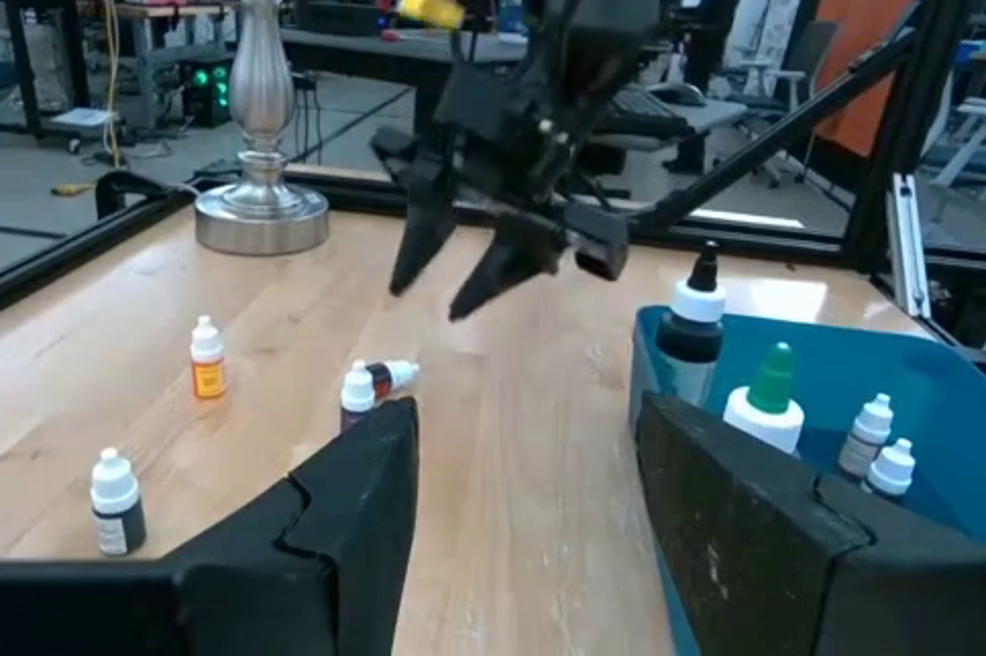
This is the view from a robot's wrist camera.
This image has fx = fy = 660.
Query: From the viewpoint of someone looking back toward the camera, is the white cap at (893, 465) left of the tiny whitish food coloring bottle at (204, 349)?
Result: yes
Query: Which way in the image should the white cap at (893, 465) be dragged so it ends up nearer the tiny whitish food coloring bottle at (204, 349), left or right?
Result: left
